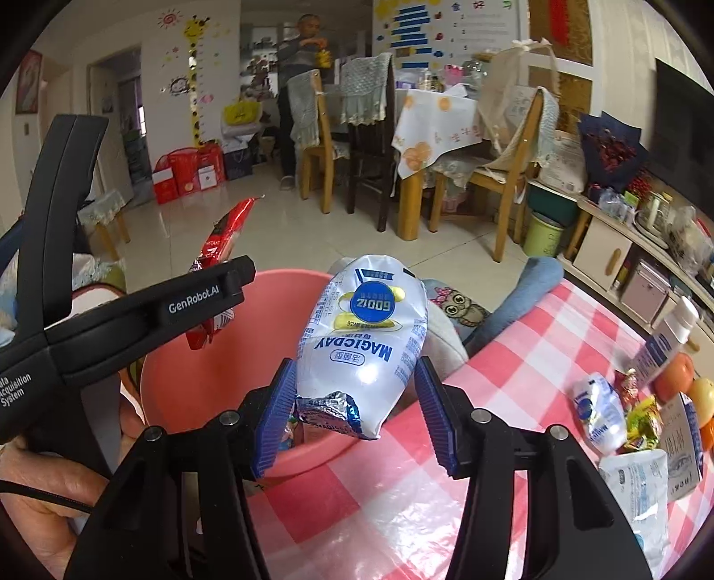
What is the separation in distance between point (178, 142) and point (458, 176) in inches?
110.37

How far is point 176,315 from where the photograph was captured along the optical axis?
0.080m

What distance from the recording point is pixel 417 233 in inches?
55.58

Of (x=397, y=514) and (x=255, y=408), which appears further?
(x=397, y=514)

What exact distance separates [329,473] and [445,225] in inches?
62.94

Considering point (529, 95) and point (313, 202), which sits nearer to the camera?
point (529, 95)

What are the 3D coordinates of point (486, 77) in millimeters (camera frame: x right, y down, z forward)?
(563, -961, 828)

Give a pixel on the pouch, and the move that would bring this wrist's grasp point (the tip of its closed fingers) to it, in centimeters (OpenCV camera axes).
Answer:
(363, 338), offset (0.1, -1.8, -1.4)

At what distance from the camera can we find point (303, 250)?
1349mm

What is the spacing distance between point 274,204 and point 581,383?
1.995m

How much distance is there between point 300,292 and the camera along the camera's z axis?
0.968 ft

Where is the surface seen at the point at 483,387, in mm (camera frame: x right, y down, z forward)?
(122, 91, 239)

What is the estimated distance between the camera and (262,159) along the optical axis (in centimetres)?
290.8

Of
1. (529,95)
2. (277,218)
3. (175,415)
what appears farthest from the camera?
(277,218)

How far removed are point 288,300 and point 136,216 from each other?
110.10 inches

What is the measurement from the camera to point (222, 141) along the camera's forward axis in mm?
2411

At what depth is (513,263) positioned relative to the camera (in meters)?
1.285

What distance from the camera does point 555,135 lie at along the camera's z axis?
3.307 feet
